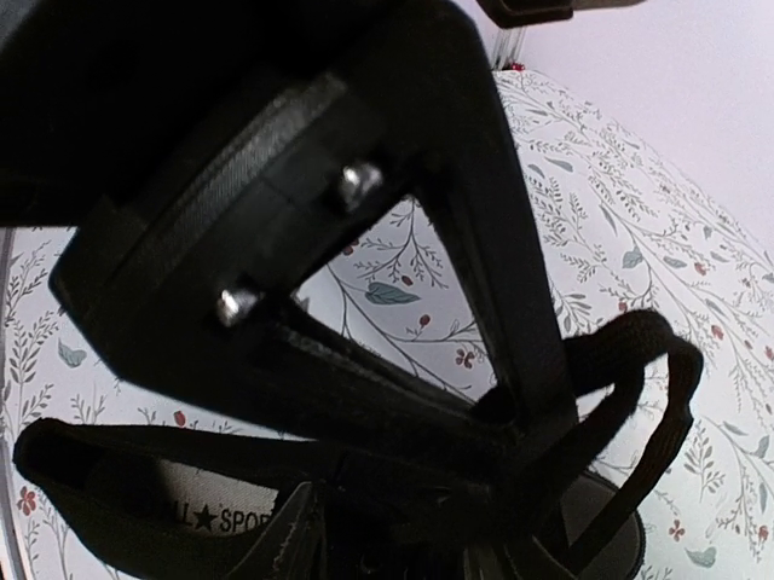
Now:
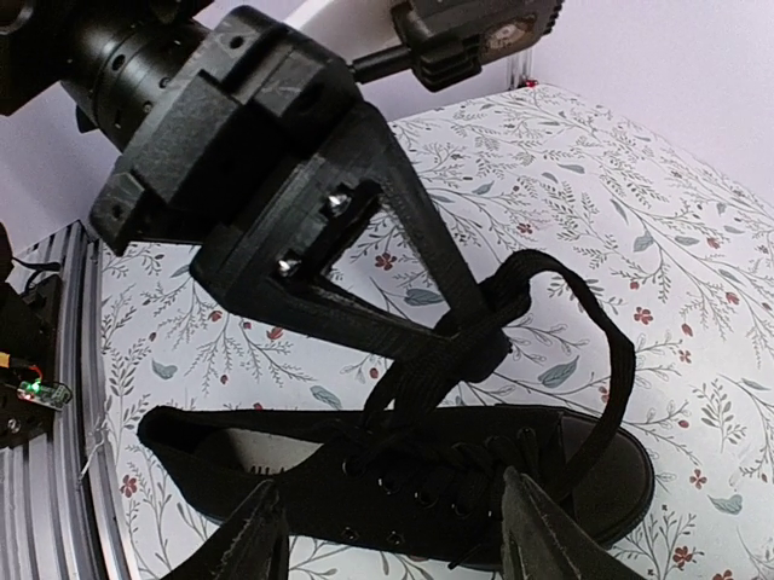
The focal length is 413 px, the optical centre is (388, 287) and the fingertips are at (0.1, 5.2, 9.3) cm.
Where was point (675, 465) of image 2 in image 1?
[656, 515]
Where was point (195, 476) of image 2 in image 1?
[94, 523]
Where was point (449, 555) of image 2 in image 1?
out of view
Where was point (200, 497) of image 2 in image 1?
[105, 549]
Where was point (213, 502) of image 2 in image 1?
[124, 559]
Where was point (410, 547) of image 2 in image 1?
out of view
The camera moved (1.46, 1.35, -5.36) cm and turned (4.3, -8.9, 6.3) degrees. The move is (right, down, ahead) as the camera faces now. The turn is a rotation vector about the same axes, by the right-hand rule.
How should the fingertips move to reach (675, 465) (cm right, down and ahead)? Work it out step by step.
Same point in image 1: (656, 515)
Lens distortion: too large to triangulate
Depth by eye ~ 18.9 cm
Right of the camera ~ 17.1 cm
Down from the camera ~ 10.6 cm
From the fingertips = (right, down, depth) - fingertips = (17.1, 10.6, 18.9) - (0.1, 5.2, 9.3) = (17.0, 5.4, 9.6) cm
Is that point where the fingertips would close? no
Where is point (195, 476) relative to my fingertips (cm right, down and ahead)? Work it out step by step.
Same point in image 1: (94, 523)
Lens distortion: too large to triangulate
Depth by eye ~ 15.8 cm
Right of the camera ~ -8.7 cm
Down from the camera ~ 8.5 cm
From the fingertips = (right, down, depth) - fingertips = (-8.7, 8.5, 15.8) - (0.1, 5.2, 9.3) = (-8.8, 3.3, 6.5) cm
Is that point where the fingertips would close? no
